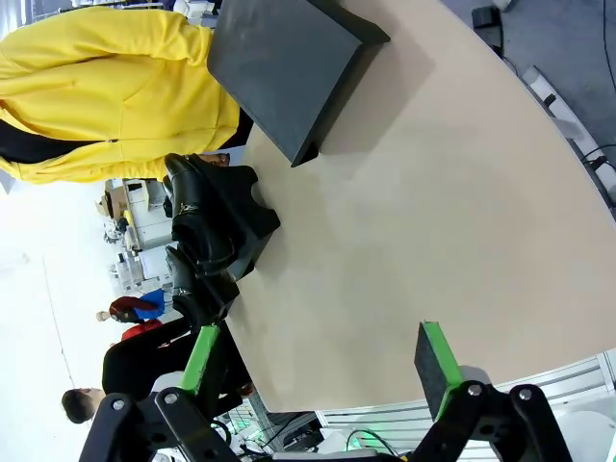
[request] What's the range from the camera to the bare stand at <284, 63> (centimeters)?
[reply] 40.8
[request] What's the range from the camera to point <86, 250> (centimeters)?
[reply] 443.5
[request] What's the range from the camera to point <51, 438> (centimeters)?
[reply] 328.1
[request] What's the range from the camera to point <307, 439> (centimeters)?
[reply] 190.0
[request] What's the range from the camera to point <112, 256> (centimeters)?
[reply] 458.7
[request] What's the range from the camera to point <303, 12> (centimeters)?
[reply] 35.0
